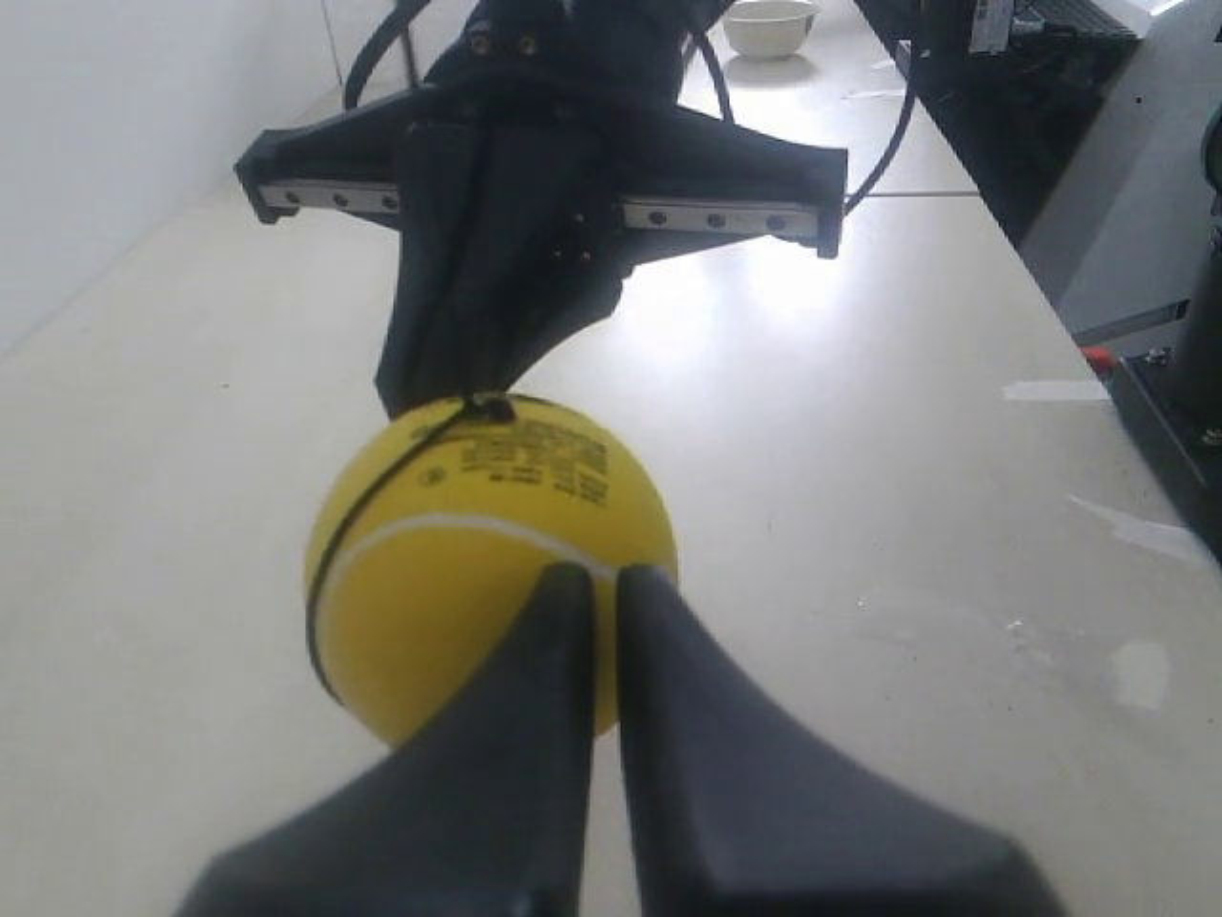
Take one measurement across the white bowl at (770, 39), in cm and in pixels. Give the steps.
True span ≈ 10.4 cm
Edges: (726, 29), (810, 29)
Span in pixels = 810 − 726 = 84 px
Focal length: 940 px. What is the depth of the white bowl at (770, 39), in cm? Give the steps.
Distance = focal length × true span ÷ span in pixels = 940 × 10.4 ÷ 84 = 116.4 cm
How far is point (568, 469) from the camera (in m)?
0.13
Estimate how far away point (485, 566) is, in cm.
12.1
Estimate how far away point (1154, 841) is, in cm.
31.6
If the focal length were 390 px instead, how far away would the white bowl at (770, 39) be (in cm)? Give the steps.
Distance = focal length × true span ÷ span in pixels = 390 × 10.4 ÷ 84 = 48.3 cm
